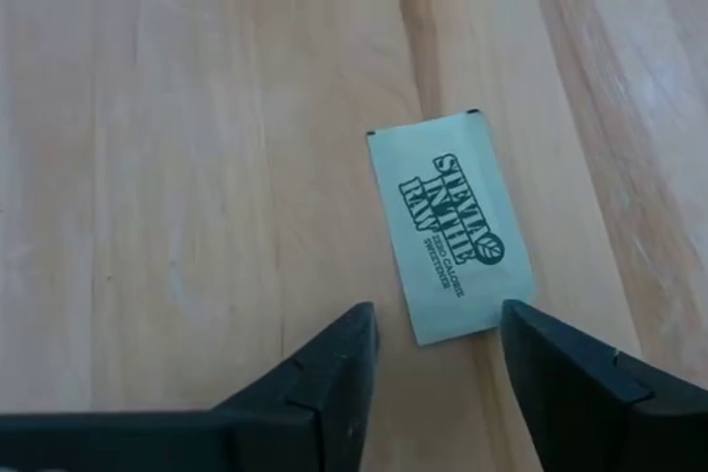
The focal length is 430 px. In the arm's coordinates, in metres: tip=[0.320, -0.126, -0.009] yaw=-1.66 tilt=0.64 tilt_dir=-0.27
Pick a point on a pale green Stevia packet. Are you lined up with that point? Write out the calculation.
Pale green Stevia packet: pixel (450, 243)
Spot straight below the gripper: (434, 314)
Offset right in the picture ≈ 0.004 m
Offset up in the picture ≈ 0.019 m
Picture right, in the arm's axes = (cos(yaw), sin(yaw)) = (cos(-1.66), sin(-1.66)) = (-0.089, -0.996)
Picture up, in the arm's axes = (-sin(yaw), cos(yaw)) = (0.996, -0.089)
Move = offset right × picture right + offset up × picture up = 0.004 × (-0.089, -0.996) + 0.019 × (0.996, -0.089) = (0.019, -0.006) m
Target = tip + move = (0.320, -0.126) + (0.019, -0.006) = (0.339, -0.132) m
Distance to move = √(0.019² + (-0.006)²) = 0.01992 m
Lined up (within 0.02 m)? 0.01992 < 0.02, so yes
